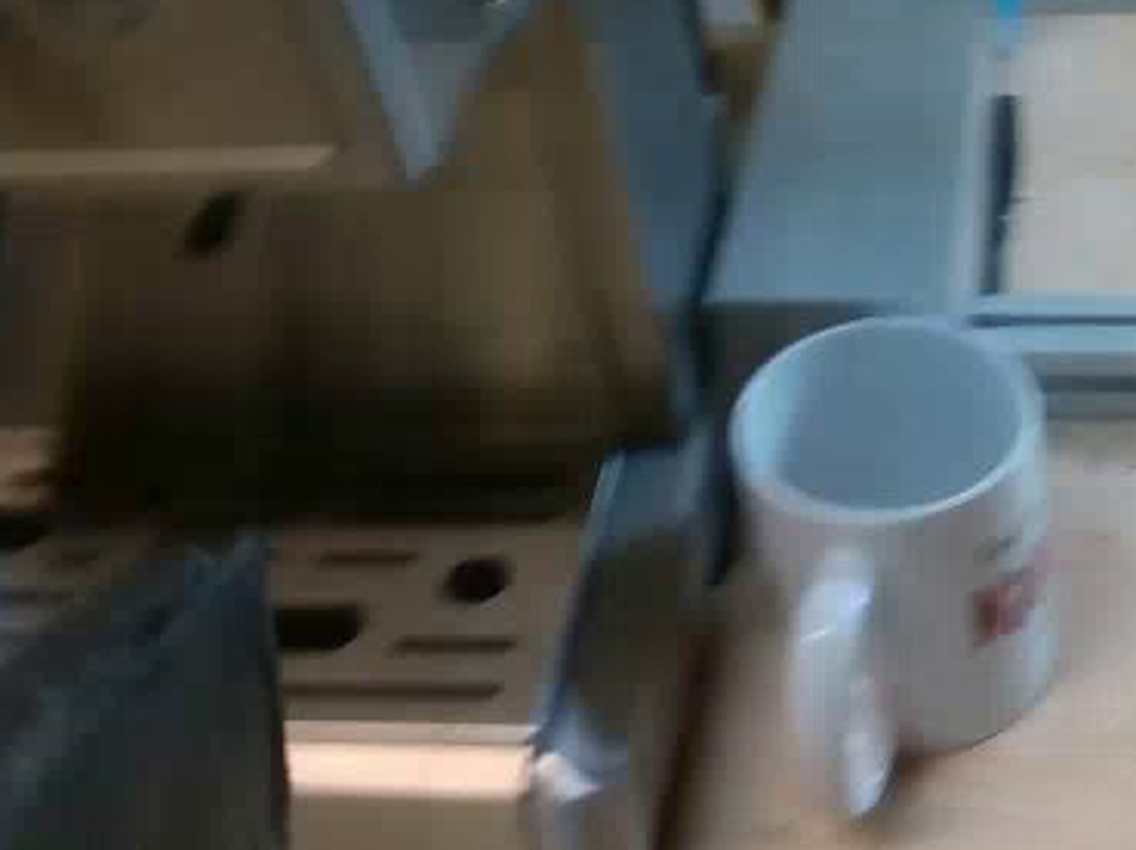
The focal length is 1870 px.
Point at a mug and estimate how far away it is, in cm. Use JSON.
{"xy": [894, 515], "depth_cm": 45.5}
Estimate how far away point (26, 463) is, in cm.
58.3
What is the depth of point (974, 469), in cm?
51.0
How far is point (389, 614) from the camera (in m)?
0.512
